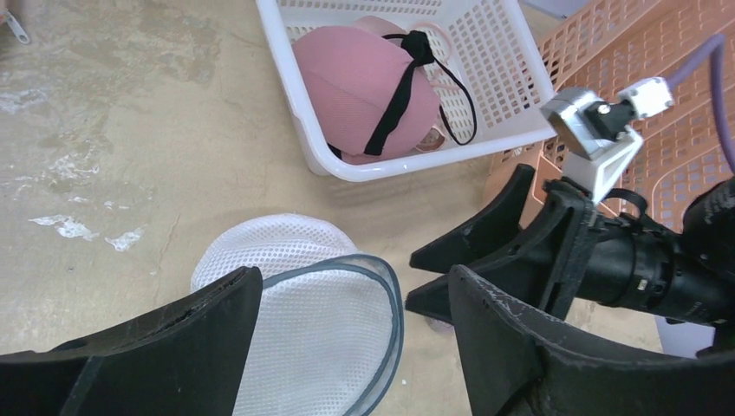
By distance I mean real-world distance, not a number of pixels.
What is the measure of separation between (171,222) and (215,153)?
77 millimetres

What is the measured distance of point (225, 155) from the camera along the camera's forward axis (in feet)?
1.18

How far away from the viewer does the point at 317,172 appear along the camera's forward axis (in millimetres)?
389

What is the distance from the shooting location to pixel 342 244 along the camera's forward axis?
331 millimetres

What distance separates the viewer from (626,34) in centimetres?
52.8

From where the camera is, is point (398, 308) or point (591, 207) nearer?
point (591, 207)

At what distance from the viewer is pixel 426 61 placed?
0.41m

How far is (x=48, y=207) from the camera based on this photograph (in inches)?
11.18

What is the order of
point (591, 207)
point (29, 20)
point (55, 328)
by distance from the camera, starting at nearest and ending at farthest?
point (591, 207) < point (55, 328) < point (29, 20)

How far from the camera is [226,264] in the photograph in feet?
0.88

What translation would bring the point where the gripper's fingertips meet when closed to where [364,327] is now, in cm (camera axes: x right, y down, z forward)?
(0.0, 7.1, 16.0)

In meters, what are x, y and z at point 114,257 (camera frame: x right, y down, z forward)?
(-0.207, 0.037, 0.296)

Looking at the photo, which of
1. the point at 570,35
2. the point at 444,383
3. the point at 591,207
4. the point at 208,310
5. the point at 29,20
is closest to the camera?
the point at 208,310

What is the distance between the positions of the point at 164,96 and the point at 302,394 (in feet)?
0.96

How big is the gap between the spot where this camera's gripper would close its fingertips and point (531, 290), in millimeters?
132

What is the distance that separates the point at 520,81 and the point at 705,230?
1.092 ft

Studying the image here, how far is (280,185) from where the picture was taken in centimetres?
37.9

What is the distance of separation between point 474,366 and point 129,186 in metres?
0.32

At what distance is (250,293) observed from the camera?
0.436 feet

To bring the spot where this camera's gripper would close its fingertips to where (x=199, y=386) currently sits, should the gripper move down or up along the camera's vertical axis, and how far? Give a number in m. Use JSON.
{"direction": "down", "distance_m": 0.021}

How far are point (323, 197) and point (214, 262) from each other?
15.1 cm

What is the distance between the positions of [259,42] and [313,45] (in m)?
0.08

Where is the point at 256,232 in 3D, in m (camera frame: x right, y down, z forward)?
(-0.095, 0.017, 0.307)

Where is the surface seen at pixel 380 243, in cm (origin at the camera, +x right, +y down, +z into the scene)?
(0.8, 3.6, 41.7)

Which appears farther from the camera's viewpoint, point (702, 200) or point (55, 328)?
point (55, 328)

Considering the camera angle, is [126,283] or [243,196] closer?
[126,283]

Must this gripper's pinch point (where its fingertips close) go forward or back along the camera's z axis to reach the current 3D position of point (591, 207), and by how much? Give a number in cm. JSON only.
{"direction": "forward", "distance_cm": 5.8}
